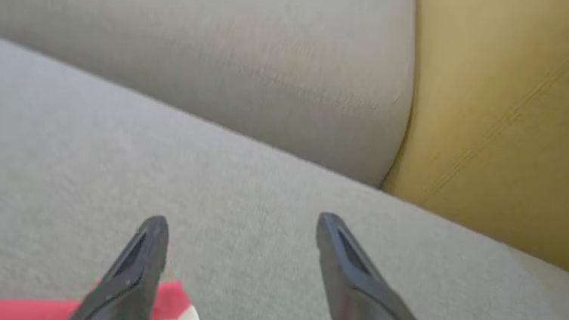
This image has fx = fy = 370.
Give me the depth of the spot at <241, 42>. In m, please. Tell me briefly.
I'd say 0.436 m.
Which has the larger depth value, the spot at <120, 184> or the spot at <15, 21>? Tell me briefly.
It would be the spot at <15, 21>.
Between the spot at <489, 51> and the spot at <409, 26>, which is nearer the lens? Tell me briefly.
The spot at <489, 51> is closer to the camera.
